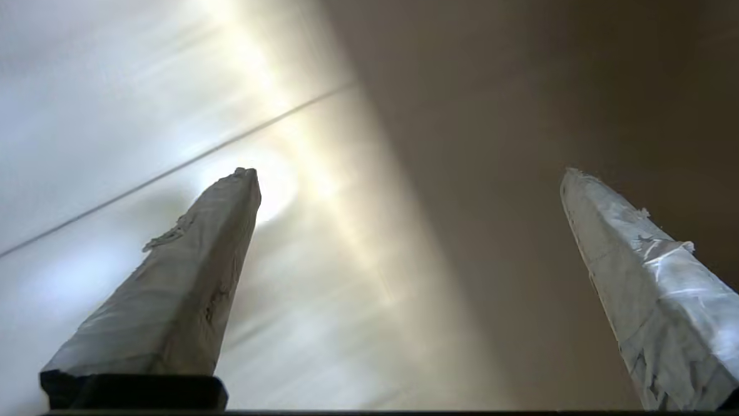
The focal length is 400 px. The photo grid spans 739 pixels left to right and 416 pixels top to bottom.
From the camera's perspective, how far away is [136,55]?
500 mm

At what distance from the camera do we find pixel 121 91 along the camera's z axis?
49.7 centimetres

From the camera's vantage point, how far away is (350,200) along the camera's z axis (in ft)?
1.929

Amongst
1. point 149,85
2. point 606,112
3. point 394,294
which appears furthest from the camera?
point 394,294

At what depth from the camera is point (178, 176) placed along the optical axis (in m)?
0.518

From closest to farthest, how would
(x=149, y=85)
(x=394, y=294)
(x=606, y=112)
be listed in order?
(x=606, y=112) → (x=149, y=85) → (x=394, y=294)

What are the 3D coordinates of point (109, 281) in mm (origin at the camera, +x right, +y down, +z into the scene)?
(-317, 89, 498)

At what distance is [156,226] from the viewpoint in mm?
512

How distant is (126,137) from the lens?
1.640ft

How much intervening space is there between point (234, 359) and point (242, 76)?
0.376 m

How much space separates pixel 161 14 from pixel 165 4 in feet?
0.044

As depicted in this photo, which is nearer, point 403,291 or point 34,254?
point 34,254

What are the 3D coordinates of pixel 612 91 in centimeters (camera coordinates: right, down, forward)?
(26.9, -13.0, 43.7)

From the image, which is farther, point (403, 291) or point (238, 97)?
point (403, 291)

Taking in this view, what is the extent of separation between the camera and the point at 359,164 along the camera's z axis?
0.587 meters

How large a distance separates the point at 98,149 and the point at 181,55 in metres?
0.153

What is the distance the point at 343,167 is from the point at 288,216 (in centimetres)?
10.4

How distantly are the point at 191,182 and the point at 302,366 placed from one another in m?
0.293

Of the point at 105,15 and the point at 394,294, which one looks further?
the point at 394,294

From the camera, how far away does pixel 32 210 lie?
474 millimetres

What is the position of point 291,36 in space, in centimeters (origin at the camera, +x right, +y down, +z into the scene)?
(-10.6, -23.6, 55.6)

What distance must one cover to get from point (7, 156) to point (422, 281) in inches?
21.43

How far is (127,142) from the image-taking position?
0.501 m
